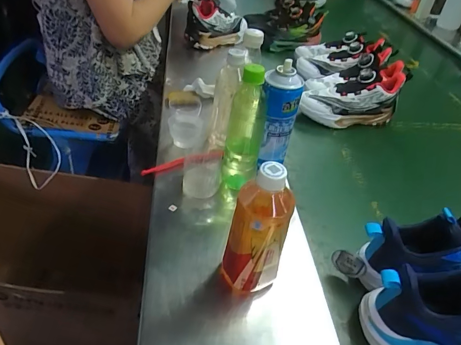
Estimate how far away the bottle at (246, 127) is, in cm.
57.2
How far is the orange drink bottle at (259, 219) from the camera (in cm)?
44.0
